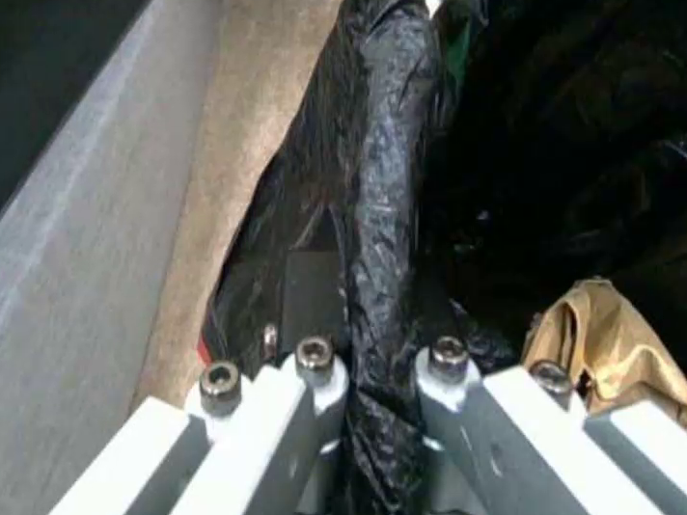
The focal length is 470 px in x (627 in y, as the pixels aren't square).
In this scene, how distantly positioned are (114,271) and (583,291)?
355 millimetres

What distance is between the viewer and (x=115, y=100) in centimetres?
40.1

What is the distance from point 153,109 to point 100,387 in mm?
218

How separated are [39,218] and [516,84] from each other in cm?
31.9

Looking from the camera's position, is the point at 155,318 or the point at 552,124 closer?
the point at 552,124

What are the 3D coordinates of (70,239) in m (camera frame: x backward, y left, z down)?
(-0.344, 0.209, -0.010)

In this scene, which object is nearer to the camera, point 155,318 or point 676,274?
point 676,274

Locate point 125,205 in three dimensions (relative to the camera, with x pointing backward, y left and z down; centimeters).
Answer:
(-41.6, 20.0, -3.6)

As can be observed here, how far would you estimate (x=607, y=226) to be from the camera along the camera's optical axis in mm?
227

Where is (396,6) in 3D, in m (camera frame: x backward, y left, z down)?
(-0.112, -0.012, -0.045)

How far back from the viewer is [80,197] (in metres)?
0.35

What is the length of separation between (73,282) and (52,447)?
0.09 metres

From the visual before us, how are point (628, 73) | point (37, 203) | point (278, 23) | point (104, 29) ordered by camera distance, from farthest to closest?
point (278, 23)
point (104, 29)
point (37, 203)
point (628, 73)

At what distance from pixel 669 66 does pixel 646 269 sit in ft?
0.25

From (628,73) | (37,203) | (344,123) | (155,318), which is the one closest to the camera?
(344,123)

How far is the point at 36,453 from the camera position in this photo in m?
0.31

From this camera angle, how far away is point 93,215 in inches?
14.50

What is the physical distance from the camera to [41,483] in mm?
320

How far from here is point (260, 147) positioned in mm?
611

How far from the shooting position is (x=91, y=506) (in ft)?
0.20

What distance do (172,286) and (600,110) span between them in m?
0.43

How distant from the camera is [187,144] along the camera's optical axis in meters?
0.56

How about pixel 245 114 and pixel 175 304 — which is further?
pixel 245 114
